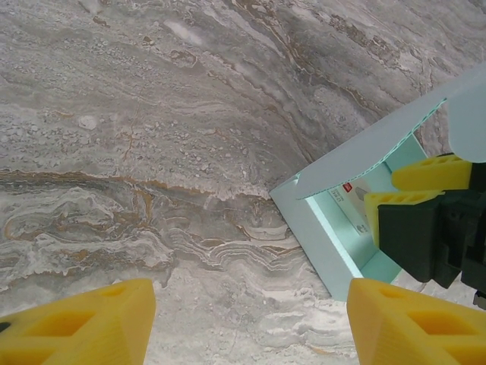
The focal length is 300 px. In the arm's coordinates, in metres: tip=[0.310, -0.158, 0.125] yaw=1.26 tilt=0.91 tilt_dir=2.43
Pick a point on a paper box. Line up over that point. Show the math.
Paper box: pixel (323, 220)
Where the gripper would land: (171, 296)
Gap right in the image ~ 0.090 m
Gap up in the image ~ 0.049 m
Image right, in the arm's axes = (cos(yaw), sin(yaw)) = (cos(1.26), sin(1.26)) = (0.306, 0.952)
Image up, in the arm's axes = (-sin(yaw), cos(yaw)) = (-0.952, 0.306)
Move = gap right * image right + gap up * image up = 0.090 * (0.306, 0.952) + 0.049 * (-0.952, 0.306) = (-0.019, 0.101) m
New position = tip + move = (0.310, -0.158) + (-0.019, 0.101) = (0.291, -0.057) m
Distance to move = sqrt((-0.019)**2 + 0.101**2) = 0.103 m
Lined up before moving (within 0.02 m)? 0.103 >= 0.02, so no
